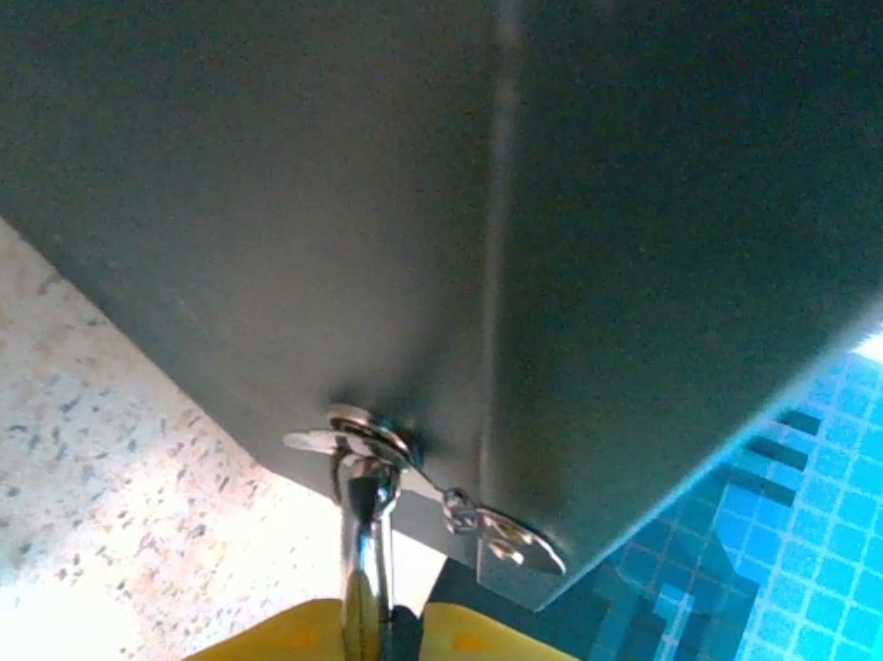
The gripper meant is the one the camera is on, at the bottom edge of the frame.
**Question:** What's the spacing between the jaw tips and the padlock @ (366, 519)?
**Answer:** 2.5 centimetres

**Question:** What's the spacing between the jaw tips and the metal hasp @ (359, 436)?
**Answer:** 3.1 centimetres

